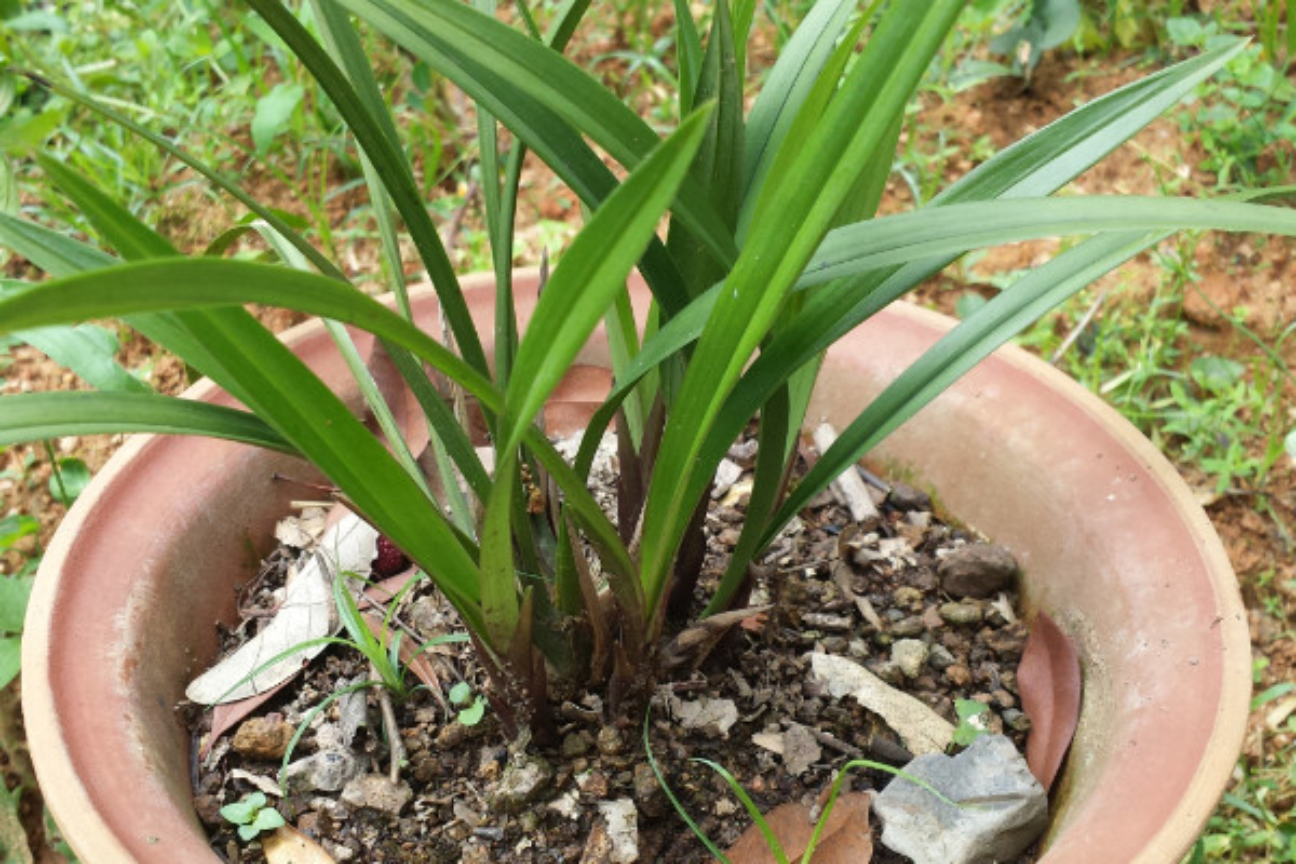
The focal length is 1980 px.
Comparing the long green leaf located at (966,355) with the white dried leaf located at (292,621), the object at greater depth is the white dried leaf.
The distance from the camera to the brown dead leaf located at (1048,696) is 668 millimetres.
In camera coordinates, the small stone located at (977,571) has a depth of 705 millimetres.
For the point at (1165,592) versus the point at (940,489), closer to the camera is the point at (1165,592).
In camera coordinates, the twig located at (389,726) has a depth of 666 millimetres.
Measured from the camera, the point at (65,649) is 631 millimetres away.
